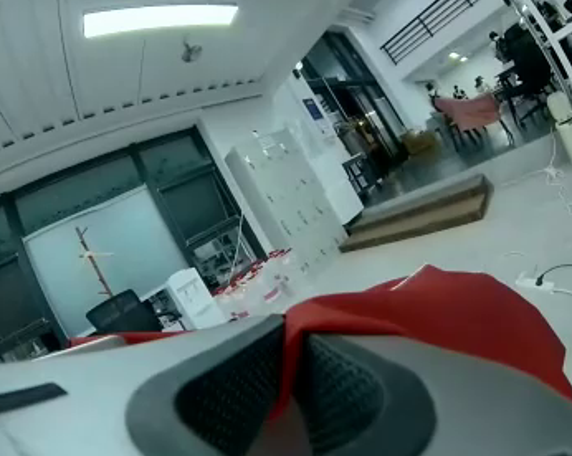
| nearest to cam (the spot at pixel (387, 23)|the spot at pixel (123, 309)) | the spot at pixel (123, 309) |
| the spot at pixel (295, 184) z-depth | 10.4ft |
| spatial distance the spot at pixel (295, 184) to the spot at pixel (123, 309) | 7.8ft |
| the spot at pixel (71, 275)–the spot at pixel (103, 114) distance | 6.3ft |
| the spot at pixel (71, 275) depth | 7.8ft |
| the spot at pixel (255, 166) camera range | 9.6ft |
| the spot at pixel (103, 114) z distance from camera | 7.8ft |
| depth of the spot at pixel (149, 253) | 9.5ft |
